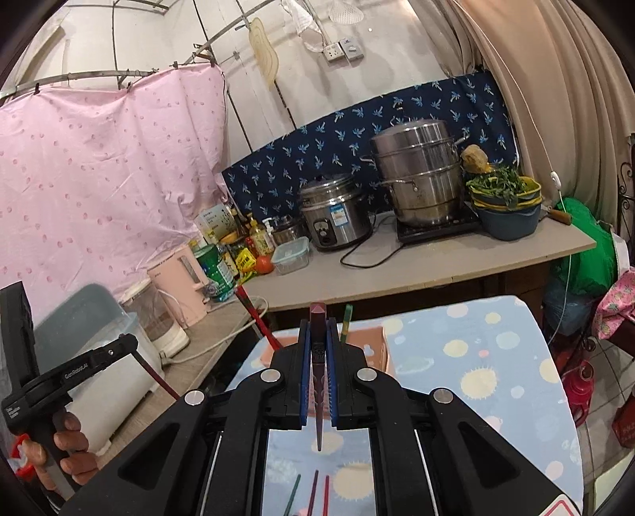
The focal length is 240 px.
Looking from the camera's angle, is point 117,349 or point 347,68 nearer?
point 117,349

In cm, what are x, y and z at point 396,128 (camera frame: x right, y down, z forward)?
(22.6, -40.5, 61.6)

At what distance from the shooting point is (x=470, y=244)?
62.0 cm

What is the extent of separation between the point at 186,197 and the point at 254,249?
426mm

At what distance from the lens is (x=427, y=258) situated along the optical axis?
649 millimetres

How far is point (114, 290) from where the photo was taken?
611 millimetres

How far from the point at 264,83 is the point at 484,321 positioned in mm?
1382

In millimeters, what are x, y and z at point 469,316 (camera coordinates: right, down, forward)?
(311, 103, 433)

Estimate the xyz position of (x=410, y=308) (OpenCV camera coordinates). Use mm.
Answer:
(252, 114, 642)

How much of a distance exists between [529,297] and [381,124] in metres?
0.887

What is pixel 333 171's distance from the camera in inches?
42.21

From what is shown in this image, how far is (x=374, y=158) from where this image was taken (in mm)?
743

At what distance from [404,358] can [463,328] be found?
135 mm

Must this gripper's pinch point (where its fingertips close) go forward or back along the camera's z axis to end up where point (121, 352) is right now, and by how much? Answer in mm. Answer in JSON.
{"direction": "forward", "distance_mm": 44}

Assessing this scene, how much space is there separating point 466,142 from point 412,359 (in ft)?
2.958

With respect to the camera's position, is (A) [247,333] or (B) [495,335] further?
(A) [247,333]

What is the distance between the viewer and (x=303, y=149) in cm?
104.8

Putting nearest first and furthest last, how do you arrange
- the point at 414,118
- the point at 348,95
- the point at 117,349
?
1. the point at 117,349
2. the point at 414,118
3. the point at 348,95

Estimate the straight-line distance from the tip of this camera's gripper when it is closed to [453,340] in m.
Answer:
0.386

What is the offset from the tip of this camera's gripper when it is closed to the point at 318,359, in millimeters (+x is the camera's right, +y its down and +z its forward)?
(-1, 10, -12)

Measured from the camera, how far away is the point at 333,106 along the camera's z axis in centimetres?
100.7

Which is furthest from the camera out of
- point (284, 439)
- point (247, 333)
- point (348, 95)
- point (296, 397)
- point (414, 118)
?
point (348, 95)

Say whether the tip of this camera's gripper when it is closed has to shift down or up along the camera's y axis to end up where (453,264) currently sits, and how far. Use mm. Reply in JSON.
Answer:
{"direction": "up", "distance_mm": 42}

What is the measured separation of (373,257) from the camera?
2.541ft

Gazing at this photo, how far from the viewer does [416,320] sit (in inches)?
19.48

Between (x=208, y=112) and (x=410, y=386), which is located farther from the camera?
(x=208, y=112)

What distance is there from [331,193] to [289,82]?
0.713 metres
